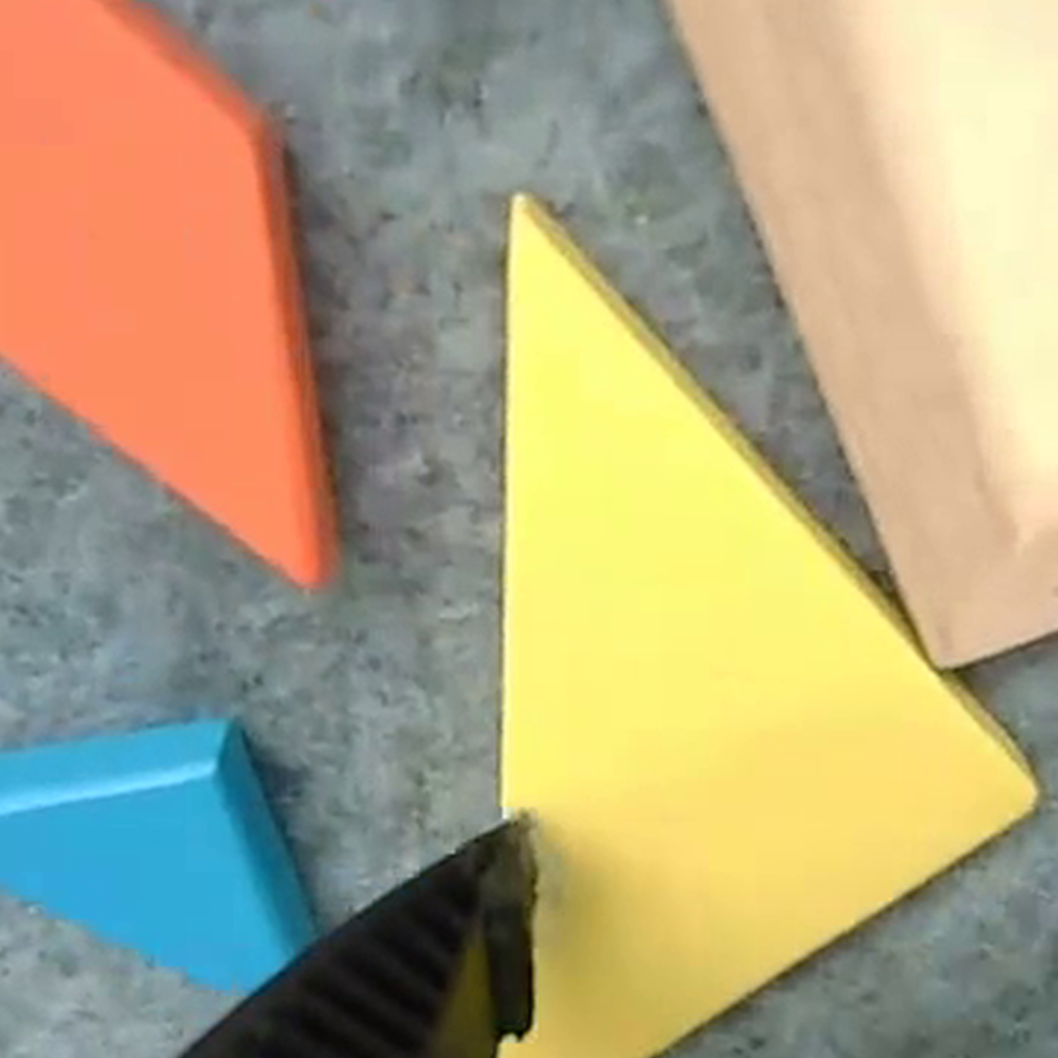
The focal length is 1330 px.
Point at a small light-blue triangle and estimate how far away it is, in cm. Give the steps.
Pixel: (107, 834)
Edge pixels: (63, 917), (149, 729)
Size in pixels = sqrt((149 - 63)^2 + (917 - 729)^2) = 207 px
Actual size ≈ 2.0 cm
Distance = focal length * actual size / size in pixels = 1330 * 2.0 / 207 = 12.9 cm
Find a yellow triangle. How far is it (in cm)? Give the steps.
Pixel: (698, 725)
Edge pixels: (503, 670), (955, 677)
Size in pixels = sqrt((955 - 503)^2 + (677 - 670)^2) = 452 px
Actual size ≈ 4.0 cm
Distance = focal length * actual size / size in pixels = 1330 * 4.0 / 452 = 11.8 cm
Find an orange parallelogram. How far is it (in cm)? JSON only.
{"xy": [33, 208], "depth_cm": 9.1}
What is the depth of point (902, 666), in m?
0.115
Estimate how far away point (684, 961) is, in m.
0.132
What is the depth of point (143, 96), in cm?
8.8
